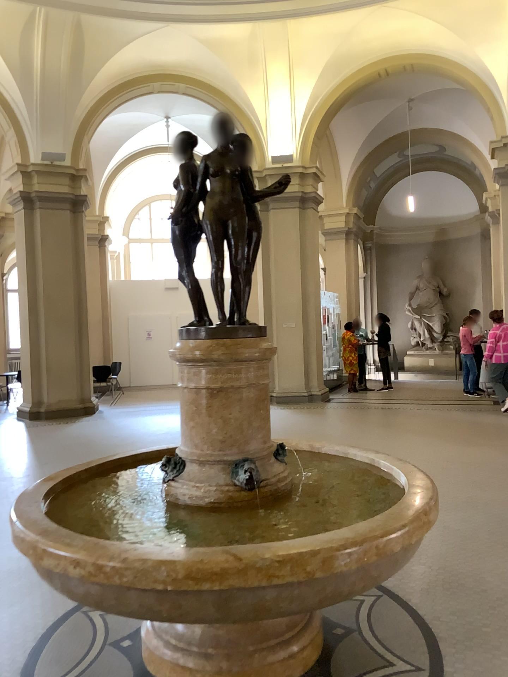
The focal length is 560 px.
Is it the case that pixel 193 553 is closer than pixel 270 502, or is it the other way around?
pixel 193 553

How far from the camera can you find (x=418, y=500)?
2.32 metres

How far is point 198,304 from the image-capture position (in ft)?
8.77

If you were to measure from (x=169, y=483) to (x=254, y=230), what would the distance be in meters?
1.28

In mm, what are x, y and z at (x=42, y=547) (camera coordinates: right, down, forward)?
(-778, 772, 2061)

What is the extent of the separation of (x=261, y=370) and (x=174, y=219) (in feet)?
2.72

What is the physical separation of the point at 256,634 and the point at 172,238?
1830 mm

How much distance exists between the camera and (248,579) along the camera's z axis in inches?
72.3

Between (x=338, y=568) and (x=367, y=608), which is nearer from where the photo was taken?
(x=338, y=568)

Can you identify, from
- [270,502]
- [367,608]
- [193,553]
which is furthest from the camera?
[367,608]

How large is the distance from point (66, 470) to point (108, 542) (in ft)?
3.76

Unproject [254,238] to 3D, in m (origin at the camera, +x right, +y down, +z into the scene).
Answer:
(-0.01, -0.48, 2.77)

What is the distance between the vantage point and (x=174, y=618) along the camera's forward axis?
192 cm

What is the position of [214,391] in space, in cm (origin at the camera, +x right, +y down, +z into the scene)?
(-19, 25, 257)

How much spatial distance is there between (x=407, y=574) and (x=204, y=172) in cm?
258

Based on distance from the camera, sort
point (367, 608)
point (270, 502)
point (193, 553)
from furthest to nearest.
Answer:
point (367, 608)
point (270, 502)
point (193, 553)

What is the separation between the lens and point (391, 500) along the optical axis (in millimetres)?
2318

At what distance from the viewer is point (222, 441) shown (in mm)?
2576

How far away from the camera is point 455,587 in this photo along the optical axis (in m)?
3.23

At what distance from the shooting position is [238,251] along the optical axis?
2.64 metres

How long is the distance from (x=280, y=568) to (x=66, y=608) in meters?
1.88

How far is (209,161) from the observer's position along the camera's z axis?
2.62 meters

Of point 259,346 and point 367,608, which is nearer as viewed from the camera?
point 259,346
